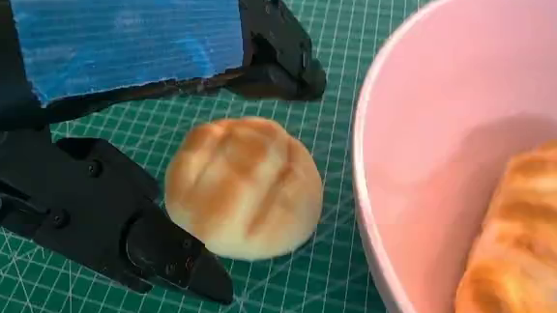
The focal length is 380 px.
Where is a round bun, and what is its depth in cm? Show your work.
Position in the image: (242, 186)
Opposite edges: (244, 117), (244, 259)
Apparent size = 259 - 117 = 142 px
Real size ~ 6.8 cm
Depth = focal length * real size / apparent size = 380 * 6.8 / 142 = 18.2 cm
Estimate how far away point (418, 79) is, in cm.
16.8
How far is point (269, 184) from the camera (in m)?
0.170
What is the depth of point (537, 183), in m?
0.160
